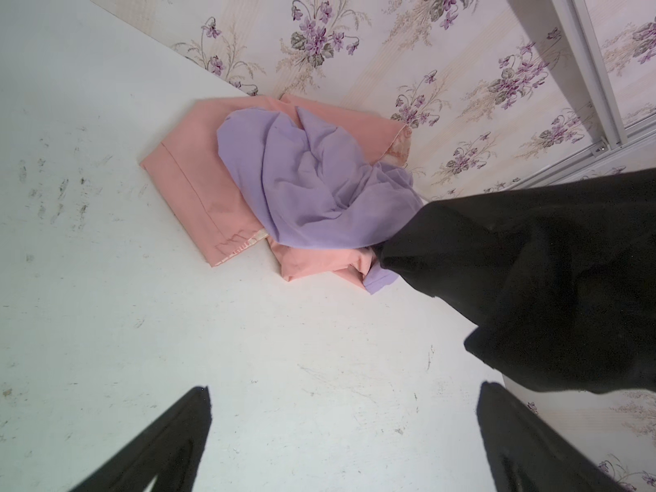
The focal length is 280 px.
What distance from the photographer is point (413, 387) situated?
449mm

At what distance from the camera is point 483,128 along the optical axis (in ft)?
1.96

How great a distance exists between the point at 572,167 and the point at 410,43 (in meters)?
0.55

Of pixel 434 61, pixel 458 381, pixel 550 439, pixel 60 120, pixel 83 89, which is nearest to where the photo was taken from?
pixel 550 439

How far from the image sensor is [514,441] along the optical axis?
0.07 metres

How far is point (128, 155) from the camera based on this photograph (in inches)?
12.30

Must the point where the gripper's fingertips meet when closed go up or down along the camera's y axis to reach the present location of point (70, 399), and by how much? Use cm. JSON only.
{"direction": "down", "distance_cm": 5.9}

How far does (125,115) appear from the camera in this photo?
12.85 inches

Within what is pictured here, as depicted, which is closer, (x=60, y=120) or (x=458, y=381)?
(x=60, y=120)

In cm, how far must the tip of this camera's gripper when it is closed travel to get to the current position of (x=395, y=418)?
37.4

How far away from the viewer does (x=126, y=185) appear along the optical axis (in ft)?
0.99

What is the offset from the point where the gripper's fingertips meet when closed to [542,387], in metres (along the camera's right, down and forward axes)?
(0.119, 0.027, 0.059)

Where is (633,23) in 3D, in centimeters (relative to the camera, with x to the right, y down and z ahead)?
(50.9, -34.6, 41.9)

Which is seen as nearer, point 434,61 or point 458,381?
point 434,61

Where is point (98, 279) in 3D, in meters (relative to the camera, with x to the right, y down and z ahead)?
(-0.202, 0.028, 0.261)

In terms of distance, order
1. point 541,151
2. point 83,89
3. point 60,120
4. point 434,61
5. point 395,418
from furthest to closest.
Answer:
point 541,151 > point 434,61 > point 395,418 > point 83,89 > point 60,120

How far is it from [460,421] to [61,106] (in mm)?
694

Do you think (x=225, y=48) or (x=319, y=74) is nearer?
(x=225, y=48)

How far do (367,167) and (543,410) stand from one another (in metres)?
0.71

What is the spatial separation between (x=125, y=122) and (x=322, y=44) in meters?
0.30

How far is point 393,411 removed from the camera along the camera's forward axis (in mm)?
407

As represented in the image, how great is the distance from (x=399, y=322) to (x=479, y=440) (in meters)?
0.27

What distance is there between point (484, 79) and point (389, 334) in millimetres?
479

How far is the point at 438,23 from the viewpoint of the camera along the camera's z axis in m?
0.42

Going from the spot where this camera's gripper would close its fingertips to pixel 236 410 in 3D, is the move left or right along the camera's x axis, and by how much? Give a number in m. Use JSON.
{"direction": "left", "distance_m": 0.097}

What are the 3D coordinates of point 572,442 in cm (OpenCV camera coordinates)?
(55.5, 41.4, 58.9)

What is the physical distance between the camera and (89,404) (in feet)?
0.76
